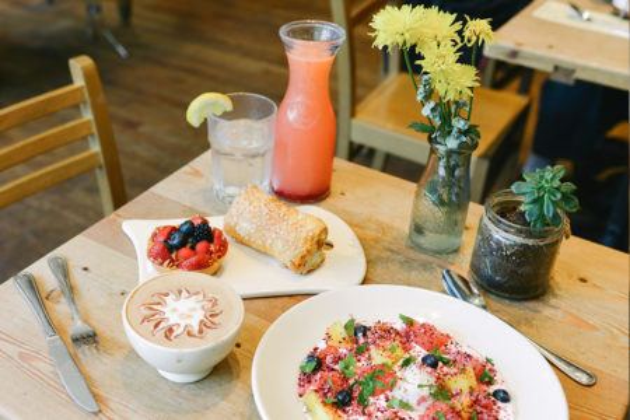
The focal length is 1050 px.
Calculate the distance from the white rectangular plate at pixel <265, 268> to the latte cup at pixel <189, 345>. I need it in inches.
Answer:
7.3
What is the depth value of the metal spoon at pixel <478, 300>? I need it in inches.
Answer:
40.9
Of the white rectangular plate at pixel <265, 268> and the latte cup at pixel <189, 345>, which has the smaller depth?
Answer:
latte cup
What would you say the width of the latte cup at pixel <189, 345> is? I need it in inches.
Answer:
4.0
